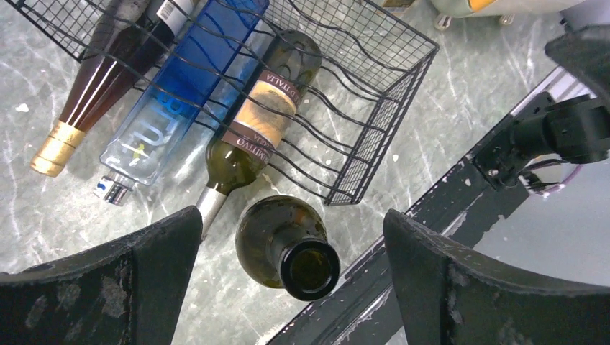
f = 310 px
**Question:** Copying the photo's arrangement of the gold foil cap at pixel column 64, row 139 and the bottle at pixel column 286, row 255 onto a shelf, which side would the gold foil cap at pixel column 64, row 139 occupy, left or right?
**Answer:** left

**Question:** To slide the bottle at pixel column 286, row 255 horizontally in the image until it touches the gold foil cap at pixel column 64, row 139, which way does the bottle at pixel column 286, row 255 move, left or right?
**Answer:** left

